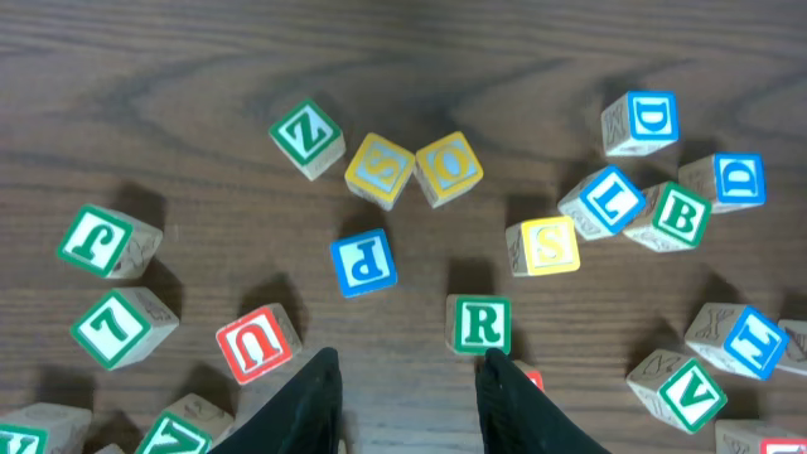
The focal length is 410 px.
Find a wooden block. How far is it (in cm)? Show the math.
Position in the image: (449, 174)
Endpoints: (434, 142), (460, 194)
Size in the image = √((460 − 434)² + (194 − 142)²) = 58 px
Actual size ≈ 3.2 cm
Distance = focal length × actual size ÷ size in the image = 410 × 3.2 ÷ 58 = 22.6 cm
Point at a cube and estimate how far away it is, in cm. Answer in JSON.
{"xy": [639, 119], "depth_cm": 23.9}
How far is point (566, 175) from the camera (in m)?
0.262
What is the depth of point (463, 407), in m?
0.238
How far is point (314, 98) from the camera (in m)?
0.258
